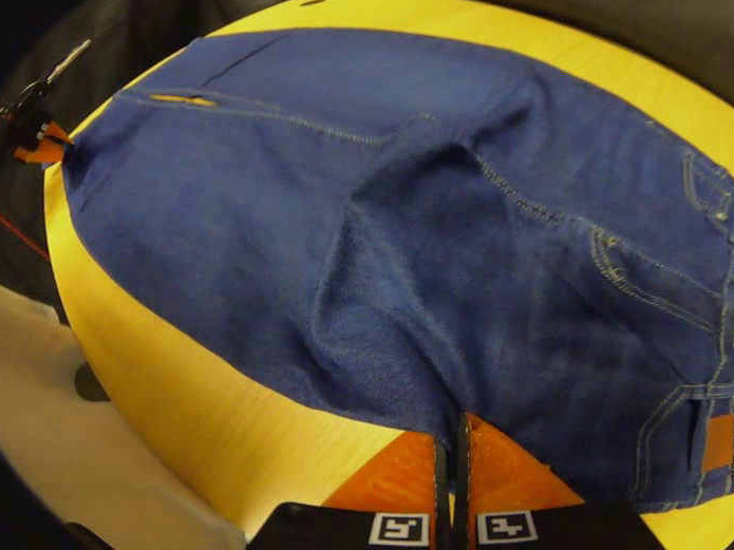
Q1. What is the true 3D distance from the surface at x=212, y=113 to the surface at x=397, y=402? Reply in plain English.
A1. Around 14.0 inches, point to point.

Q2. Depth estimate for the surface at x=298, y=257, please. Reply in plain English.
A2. The surface at x=298, y=257 sits about 8.4 inches away.

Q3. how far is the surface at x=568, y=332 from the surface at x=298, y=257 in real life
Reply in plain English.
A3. Best guess: 6.7 inches.

